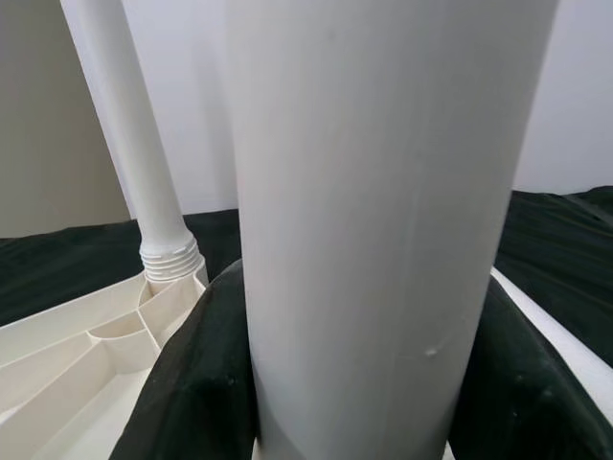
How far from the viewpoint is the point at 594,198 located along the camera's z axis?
0.566m

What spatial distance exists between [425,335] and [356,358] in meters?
0.010

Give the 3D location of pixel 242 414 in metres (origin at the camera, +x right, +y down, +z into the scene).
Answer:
(-0.010, 0.030, 0.060)

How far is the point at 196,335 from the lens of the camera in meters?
0.063

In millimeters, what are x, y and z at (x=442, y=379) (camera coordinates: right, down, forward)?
(21, 23, 58)

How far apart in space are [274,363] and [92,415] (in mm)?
290

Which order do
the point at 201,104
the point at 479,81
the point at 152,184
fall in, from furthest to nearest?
the point at 201,104 > the point at 152,184 > the point at 479,81

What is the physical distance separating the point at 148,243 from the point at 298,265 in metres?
0.374

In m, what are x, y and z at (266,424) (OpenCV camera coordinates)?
(-0.007, 0.034, 0.065)

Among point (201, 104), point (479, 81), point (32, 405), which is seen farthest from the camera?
point (201, 104)

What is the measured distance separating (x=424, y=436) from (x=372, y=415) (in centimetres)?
1.2

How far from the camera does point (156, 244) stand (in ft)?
1.286

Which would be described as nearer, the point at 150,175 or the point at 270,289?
the point at 270,289

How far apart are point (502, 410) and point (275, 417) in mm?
35

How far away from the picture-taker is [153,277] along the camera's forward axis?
1.311 feet

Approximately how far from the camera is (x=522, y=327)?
0.206ft

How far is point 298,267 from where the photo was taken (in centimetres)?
5.3

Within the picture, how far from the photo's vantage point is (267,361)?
6.0cm

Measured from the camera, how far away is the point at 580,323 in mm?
367

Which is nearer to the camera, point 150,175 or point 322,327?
point 322,327

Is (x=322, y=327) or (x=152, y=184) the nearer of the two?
(x=322, y=327)

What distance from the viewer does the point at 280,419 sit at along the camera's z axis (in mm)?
62

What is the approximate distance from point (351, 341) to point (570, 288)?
1.553ft
